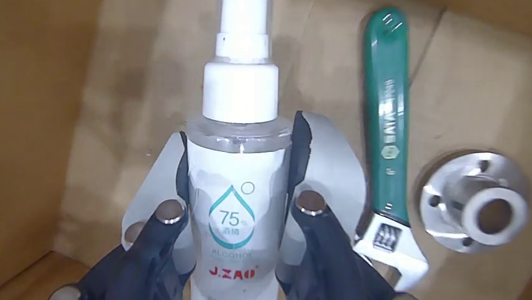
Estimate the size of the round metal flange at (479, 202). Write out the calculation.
Actual size ≈ 5.3 cm
Edge pixels: (417, 202), (527, 202)
Size in the image = 527 - 417 = 110 px
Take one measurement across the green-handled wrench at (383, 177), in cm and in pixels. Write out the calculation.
Actual size ≈ 13.3 cm
Edge pixels: (371, 17), (391, 266)
Size in the image = √((391 - 371)² + (266 - 17)²) = 250 px
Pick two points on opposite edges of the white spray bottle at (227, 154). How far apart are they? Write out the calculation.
Actual size ≈ 3.5 cm
Edge pixels: (188, 154), (288, 154)
Size in the image = 288 - 188 = 100 px
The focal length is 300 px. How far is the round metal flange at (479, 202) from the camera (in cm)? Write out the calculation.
Depth = focal length × actual size / size in the image = 300 × 5.3 / 110 = 14.5 cm
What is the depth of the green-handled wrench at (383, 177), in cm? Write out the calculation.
Depth = focal length × actual size / size in the image = 300 × 13.3 / 250 = 16.0 cm
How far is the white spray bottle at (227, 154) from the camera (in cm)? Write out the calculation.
Depth = focal length × actual size / size in the image = 300 × 3.5 / 100 = 10.5 cm
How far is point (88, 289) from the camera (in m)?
0.07
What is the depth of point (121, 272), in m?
0.07
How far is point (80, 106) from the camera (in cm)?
18.2
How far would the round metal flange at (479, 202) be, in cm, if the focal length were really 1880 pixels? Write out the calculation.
Depth = focal length × actual size / size in the image = 1880 × 5.3 / 110 = 90.6 cm
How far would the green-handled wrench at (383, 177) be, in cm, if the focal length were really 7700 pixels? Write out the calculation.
Depth = focal length × actual size / size in the image = 7700 × 13.3 / 250 = 409.6 cm
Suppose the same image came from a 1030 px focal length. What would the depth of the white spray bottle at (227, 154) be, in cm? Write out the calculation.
Depth = focal length × actual size / size in the image = 1030 × 3.5 / 100 = 36.0 cm
